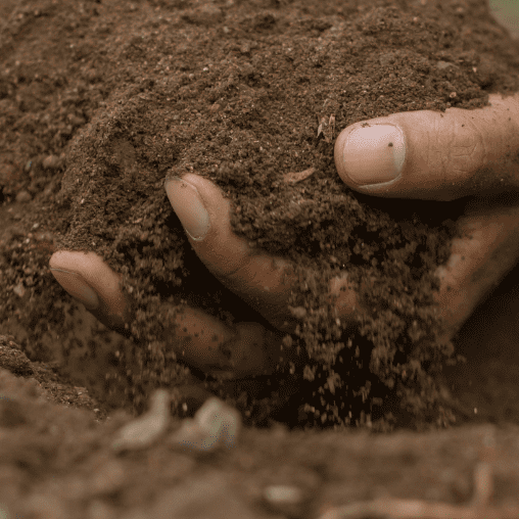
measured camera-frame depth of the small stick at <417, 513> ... 344 millimetres.
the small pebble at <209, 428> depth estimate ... 365 millimetres.
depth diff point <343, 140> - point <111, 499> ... 120 millimetres.
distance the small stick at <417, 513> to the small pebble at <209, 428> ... 56 millimetres.
